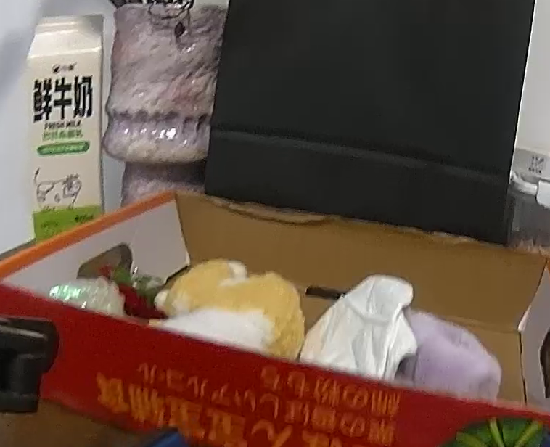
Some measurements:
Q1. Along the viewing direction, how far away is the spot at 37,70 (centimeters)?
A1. It's roughly 47 centimeters from the lens.

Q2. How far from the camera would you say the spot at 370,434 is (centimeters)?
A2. I'd estimate 21 centimeters.

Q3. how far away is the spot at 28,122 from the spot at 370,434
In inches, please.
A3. ~17 inches

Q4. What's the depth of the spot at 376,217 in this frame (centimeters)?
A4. 43 centimeters.

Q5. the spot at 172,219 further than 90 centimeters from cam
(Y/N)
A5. N

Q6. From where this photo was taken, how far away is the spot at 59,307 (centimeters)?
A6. Its depth is about 26 centimeters.

